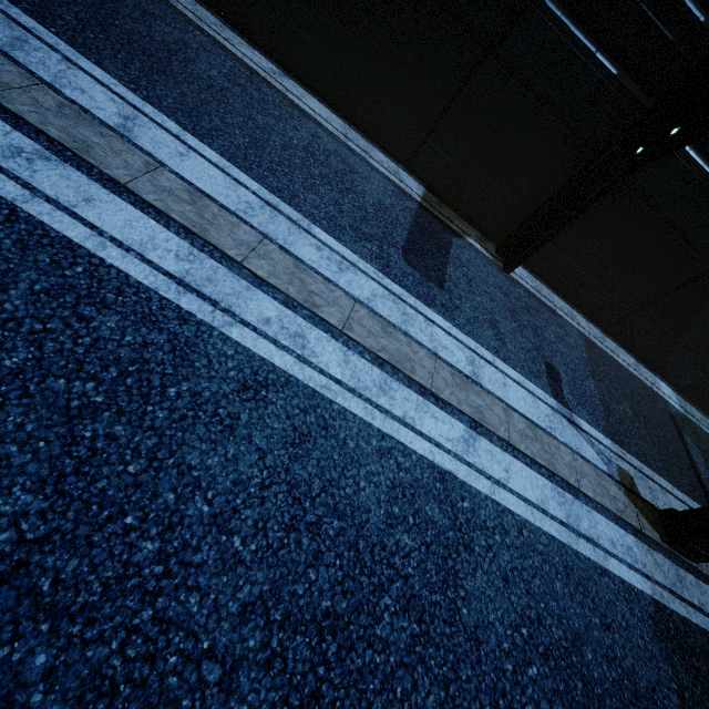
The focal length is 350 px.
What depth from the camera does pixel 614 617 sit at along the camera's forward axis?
12.4ft

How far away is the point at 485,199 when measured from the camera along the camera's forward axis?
23.9ft

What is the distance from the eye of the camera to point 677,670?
3867 millimetres

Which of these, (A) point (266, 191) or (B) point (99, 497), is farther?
(A) point (266, 191)

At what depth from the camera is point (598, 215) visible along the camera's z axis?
22.6ft

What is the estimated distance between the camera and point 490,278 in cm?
666

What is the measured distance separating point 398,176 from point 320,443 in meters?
5.83

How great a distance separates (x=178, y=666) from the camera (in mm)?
1911

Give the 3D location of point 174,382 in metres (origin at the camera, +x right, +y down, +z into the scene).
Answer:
(-1.35, 0.21, 2.67)

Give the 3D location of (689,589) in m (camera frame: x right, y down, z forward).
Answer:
(4.52, 3.18, 4.79)

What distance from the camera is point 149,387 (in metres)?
2.56

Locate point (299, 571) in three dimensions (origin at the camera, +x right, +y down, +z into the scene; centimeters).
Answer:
(-38, 150, 245)

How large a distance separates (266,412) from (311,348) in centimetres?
87

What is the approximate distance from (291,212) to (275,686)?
14.8ft

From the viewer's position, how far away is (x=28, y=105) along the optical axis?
325 cm

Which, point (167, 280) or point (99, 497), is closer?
point (99, 497)

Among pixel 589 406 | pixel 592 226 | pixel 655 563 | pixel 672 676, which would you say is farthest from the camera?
pixel 592 226

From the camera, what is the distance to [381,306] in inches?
178

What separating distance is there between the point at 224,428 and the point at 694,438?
10.2 meters

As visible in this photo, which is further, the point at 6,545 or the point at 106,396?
the point at 106,396

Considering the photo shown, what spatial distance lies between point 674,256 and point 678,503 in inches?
183

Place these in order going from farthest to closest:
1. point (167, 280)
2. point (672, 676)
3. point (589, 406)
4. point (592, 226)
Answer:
point (592, 226)
point (589, 406)
point (672, 676)
point (167, 280)

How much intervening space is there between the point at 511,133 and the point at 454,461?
19.8 feet
